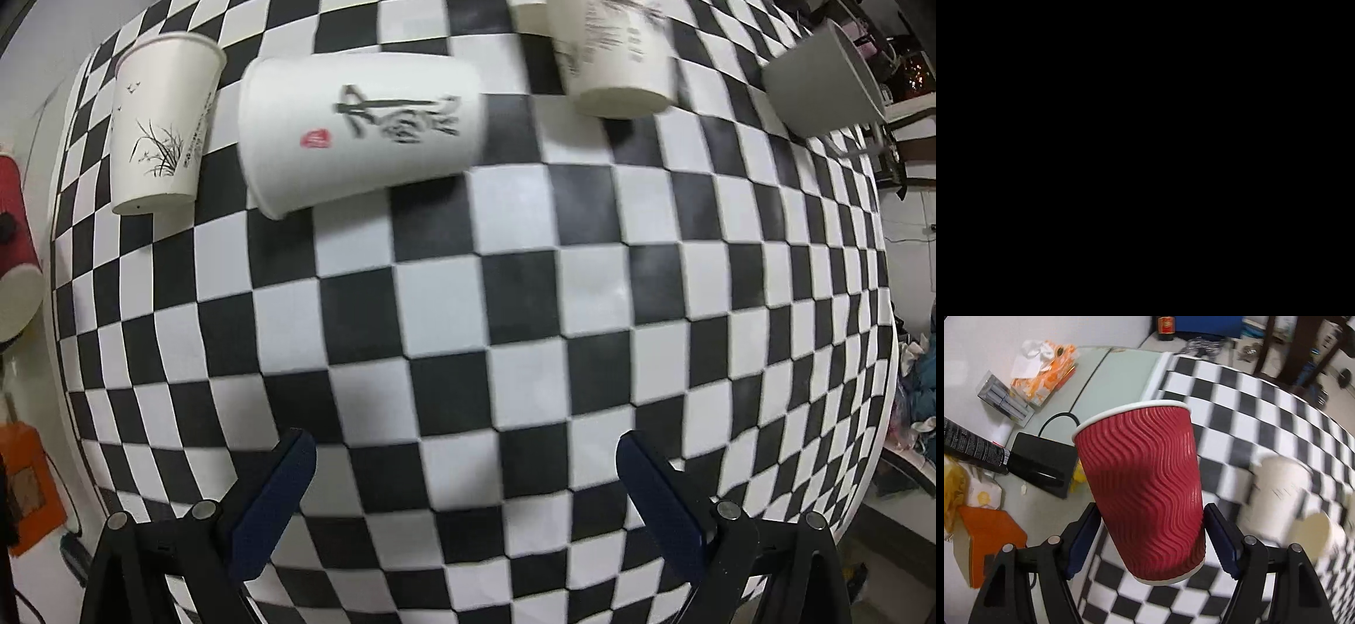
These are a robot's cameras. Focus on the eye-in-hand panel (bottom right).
For this image, determine the depth of the red cup at pixel column 1143, row 487. I need it in inches. Round it. Just the number.
Answer: 3
Can you tell how far the orange tissue pack at pixel column 1045, row 374 is from the camera (inches)? Round it. Just the number.
Answer: 9
What distance separates the black box at pixel column 1042, row 465 from the camera (inches)? Round it. Just the number.
Answer: 9
Before the grasp: does the red cup at pixel column 1143, row 487 fit within a 1 in grip aperture? Write 1 for yes and 0 for no.
Answer: 0
